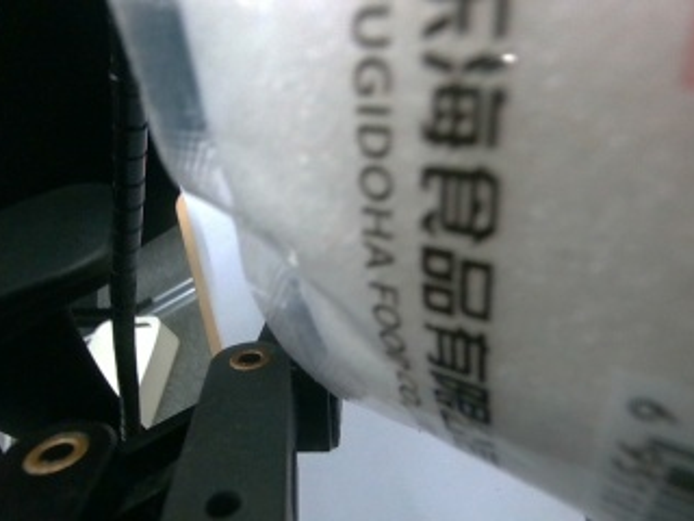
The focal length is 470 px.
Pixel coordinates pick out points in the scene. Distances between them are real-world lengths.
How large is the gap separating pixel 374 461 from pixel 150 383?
1052mm

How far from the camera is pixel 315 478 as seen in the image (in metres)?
0.198

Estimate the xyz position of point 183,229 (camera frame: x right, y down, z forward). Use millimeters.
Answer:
(-117, -23, 346)

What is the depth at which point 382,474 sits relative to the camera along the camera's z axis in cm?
18.8

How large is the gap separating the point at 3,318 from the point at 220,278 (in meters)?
0.107

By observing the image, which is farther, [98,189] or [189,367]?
[189,367]

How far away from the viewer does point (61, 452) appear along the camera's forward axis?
7.1 cm

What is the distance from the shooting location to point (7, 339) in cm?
25.2

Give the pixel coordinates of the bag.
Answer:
(569, 218)

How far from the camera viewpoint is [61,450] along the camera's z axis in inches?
2.78

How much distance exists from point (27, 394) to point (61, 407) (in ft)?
0.072

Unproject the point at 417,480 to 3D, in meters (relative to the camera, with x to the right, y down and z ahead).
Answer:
(0.028, 0.085, 0.181)

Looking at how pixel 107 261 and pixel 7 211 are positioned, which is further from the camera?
pixel 7 211

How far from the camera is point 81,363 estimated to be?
0.932 feet

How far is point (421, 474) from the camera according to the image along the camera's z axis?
182 mm

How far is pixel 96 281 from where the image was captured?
9.63 inches

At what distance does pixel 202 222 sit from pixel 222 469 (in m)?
0.293

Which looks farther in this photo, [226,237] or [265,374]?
[226,237]
